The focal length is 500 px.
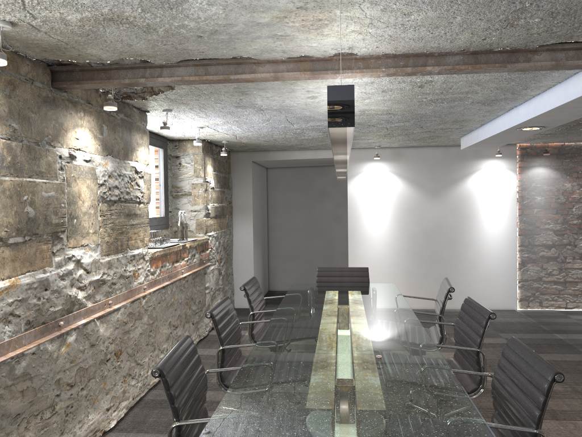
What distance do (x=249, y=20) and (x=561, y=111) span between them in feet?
7.89

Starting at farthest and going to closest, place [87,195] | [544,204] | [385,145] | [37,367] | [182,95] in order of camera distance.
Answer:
[385,145]
[544,204]
[182,95]
[87,195]
[37,367]

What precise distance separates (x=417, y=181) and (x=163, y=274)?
149 inches

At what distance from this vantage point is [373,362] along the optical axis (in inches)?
89.0

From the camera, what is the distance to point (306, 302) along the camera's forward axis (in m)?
3.64

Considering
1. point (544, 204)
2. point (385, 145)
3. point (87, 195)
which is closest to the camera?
point (87, 195)

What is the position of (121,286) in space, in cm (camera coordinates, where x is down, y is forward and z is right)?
(46, 339, -114)

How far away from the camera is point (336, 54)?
2498mm

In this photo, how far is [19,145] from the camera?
2347mm

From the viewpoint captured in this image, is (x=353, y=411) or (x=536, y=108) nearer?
(x=353, y=411)

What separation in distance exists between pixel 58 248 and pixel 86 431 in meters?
1.08

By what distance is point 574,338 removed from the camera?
4.94m

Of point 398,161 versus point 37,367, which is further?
point 398,161

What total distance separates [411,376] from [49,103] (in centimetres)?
220

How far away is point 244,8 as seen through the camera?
1.87 m

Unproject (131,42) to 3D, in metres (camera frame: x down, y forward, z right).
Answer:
(-0.78, 2.23, -0.71)

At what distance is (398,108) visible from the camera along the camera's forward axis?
12.8 ft

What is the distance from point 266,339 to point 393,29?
5.37ft

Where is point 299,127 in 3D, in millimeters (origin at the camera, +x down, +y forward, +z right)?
(-863, 4770, 83)

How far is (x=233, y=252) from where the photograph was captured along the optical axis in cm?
692

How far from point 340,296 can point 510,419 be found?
77.0 inches

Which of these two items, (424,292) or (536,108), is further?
(424,292)

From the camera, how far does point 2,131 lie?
223cm
